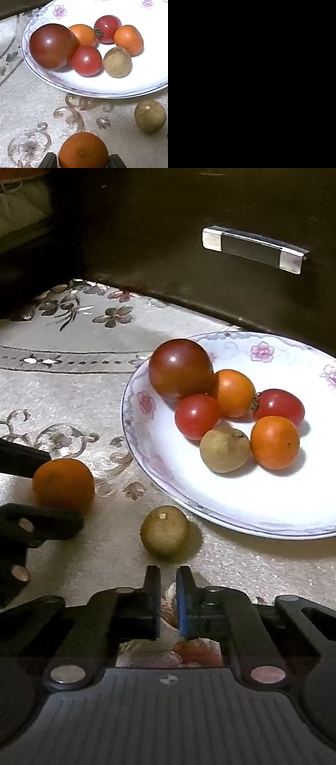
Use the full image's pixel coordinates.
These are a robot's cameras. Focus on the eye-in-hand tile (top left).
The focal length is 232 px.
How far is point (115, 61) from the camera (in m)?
0.20
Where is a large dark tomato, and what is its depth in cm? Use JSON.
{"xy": [53, 45], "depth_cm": 19.1}
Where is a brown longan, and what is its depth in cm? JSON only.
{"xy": [117, 62], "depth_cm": 19.7}
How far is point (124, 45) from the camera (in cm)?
21.2
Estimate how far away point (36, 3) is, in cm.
29.7
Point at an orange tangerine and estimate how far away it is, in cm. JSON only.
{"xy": [83, 162], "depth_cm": 14.3}
